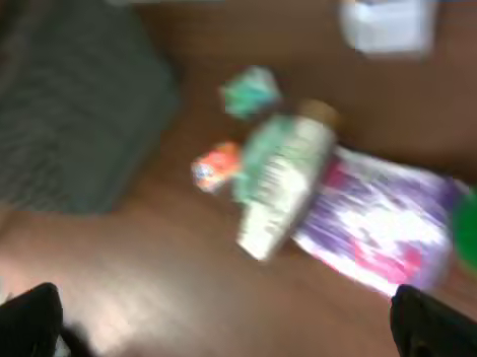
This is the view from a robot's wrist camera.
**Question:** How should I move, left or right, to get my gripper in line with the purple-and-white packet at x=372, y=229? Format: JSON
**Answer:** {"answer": "right"}

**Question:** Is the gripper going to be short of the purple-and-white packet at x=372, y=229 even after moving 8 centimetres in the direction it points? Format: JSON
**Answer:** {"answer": true}

